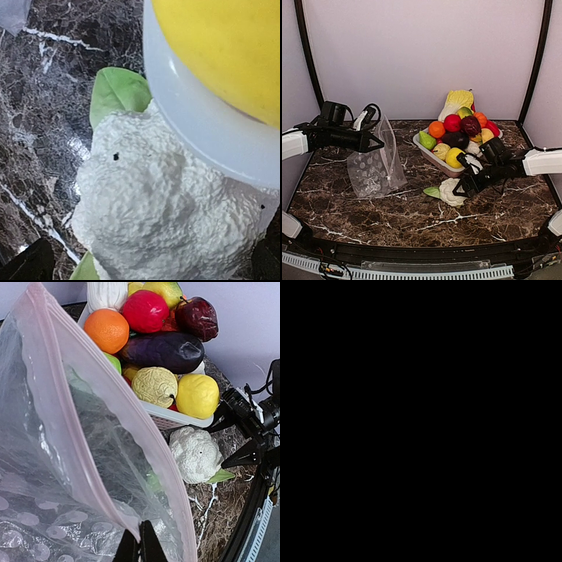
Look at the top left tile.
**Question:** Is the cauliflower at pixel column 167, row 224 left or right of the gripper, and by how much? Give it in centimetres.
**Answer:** right: 0.5

